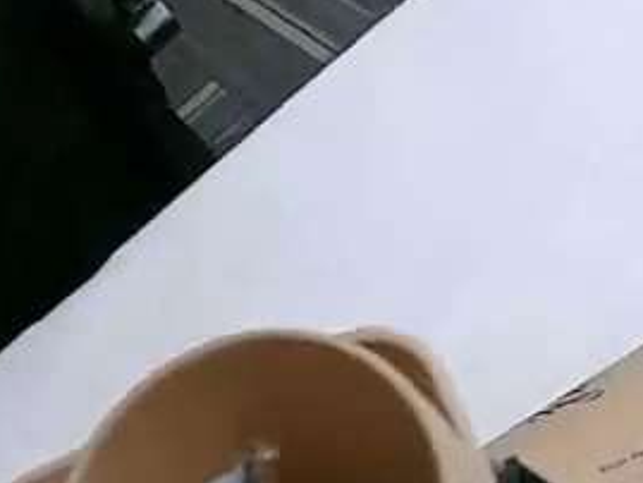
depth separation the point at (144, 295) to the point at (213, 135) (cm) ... 114.8
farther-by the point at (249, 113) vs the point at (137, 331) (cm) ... 115.7
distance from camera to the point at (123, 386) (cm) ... 41.9
